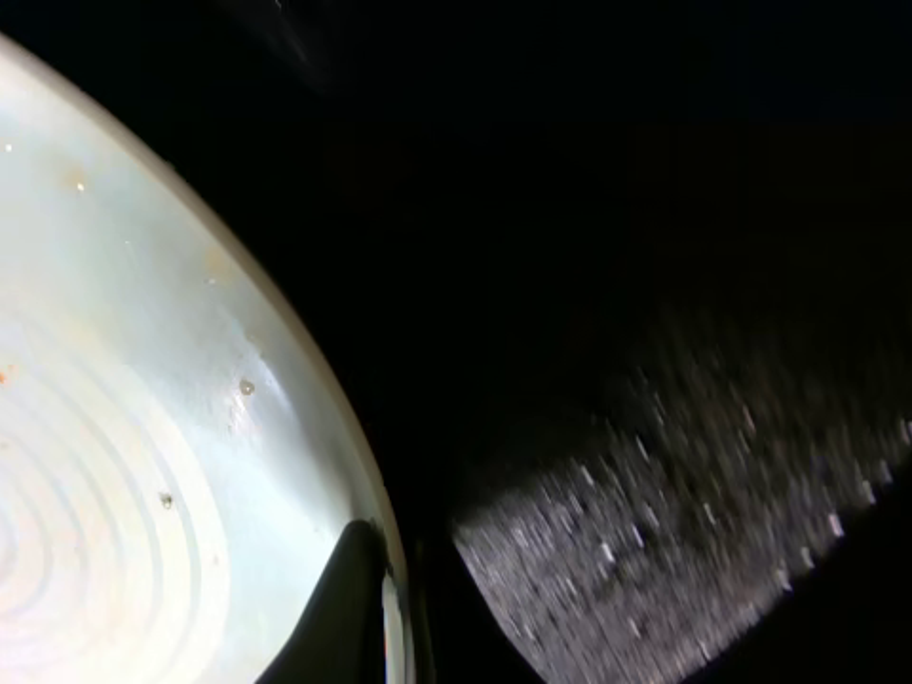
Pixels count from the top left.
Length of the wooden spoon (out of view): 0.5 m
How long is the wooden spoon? The wooden spoon is 0.5 m long.
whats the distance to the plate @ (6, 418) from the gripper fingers 7.0 cm
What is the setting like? It is a very dark scene, with a lit speckled patch at the lower right.
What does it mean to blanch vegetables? Boil briefly, then cool in ice water
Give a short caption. Dirty dish against a dark background
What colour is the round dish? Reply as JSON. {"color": "white"}
